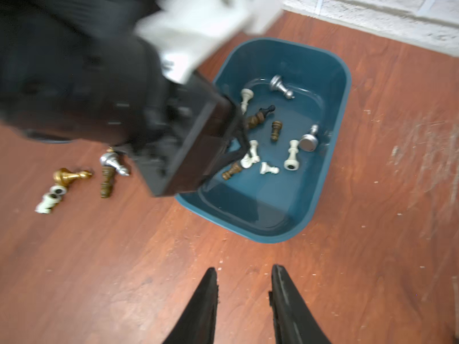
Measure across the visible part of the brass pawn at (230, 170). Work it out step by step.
True size ≈ 2.8 cm
Edge pixels: (222, 176), (239, 165)
Size in pixels = √((239 − 222)² + (176 − 165)²) = 20 px
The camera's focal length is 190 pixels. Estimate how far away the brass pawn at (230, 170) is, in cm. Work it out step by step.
Depth = focal length × true size ÷ size in pixels = 190 × 2.8 ÷ 20 = 26.6 cm
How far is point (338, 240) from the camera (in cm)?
23.3
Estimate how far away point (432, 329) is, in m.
0.196
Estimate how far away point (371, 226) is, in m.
0.235
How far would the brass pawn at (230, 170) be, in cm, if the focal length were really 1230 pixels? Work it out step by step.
Depth = focal length × true size ÷ size in pixels = 1230 × 2.8 ÷ 20 = 172.2 cm
